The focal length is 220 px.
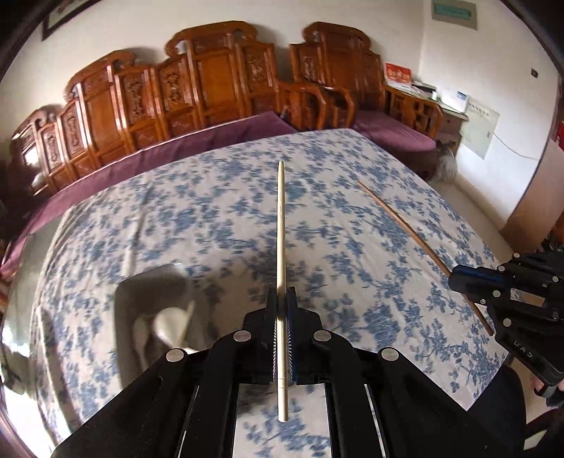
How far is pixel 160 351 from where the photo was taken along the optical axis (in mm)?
229

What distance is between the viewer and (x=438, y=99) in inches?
44.47

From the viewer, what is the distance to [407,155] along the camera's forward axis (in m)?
0.898

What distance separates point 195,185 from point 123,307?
32.6 cm

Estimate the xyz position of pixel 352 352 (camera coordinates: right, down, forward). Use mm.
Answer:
(26, 41, 69)

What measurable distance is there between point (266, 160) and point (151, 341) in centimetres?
47.2

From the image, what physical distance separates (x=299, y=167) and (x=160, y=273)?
38.7 cm

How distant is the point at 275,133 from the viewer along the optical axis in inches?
35.83

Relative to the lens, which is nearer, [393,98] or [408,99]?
[408,99]

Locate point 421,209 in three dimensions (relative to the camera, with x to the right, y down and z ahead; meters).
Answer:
(0.308, -0.068, 0.405)

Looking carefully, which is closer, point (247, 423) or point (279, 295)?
point (279, 295)

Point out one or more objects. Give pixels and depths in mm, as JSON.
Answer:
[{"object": "bench", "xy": [220, 82], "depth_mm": 933}]

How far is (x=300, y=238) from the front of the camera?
35.8 cm

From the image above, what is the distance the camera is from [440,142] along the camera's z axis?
1133 millimetres

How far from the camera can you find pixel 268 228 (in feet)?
1.224

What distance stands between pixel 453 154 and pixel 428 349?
5.828 feet

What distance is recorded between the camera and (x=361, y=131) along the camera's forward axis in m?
0.865
